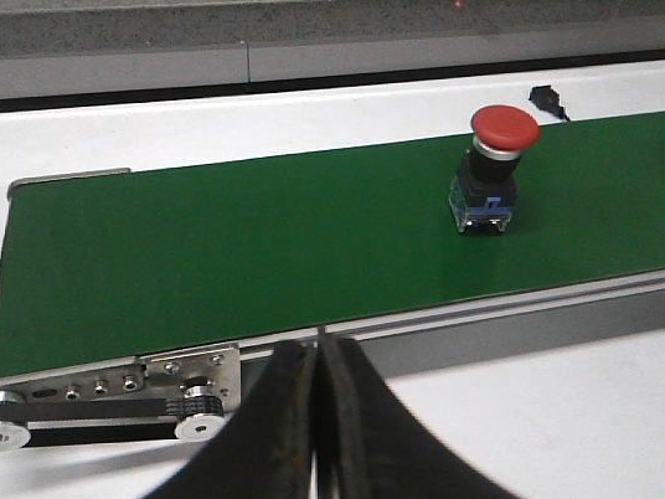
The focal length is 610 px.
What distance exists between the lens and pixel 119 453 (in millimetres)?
350

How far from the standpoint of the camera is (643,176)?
0.437 metres

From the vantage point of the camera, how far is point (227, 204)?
395 millimetres

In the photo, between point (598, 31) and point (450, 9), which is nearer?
point (450, 9)

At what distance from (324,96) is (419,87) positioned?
0.101 m

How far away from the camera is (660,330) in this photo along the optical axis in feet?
1.434

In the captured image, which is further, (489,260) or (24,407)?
(489,260)

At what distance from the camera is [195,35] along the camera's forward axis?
1.792ft

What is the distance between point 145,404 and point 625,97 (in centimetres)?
56.0

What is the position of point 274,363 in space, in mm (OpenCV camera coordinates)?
(-10, 20, 109)

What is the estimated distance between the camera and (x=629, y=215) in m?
0.409

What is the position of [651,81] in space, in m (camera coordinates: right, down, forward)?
(0.338, -0.178, 0.659)

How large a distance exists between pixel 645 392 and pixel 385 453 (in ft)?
1.259

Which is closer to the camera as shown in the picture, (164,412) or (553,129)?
(164,412)

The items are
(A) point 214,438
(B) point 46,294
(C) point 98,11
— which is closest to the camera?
(A) point 214,438

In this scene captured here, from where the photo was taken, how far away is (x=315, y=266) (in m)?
0.364

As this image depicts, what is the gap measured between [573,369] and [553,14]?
0.371 metres

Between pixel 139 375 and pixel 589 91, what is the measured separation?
0.539 metres

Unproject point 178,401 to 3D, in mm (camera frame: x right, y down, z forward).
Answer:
(-82, 80, 322)

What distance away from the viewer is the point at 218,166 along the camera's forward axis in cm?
42.0

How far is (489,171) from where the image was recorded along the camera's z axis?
0.352 meters

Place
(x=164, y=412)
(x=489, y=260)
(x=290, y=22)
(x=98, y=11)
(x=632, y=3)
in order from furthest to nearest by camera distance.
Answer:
1. (x=632, y=3)
2. (x=290, y=22)
3. (x=98, y=11)
4. (x=489, y=260)
5. (x=164, y=412)

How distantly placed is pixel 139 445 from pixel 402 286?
0.179 metres
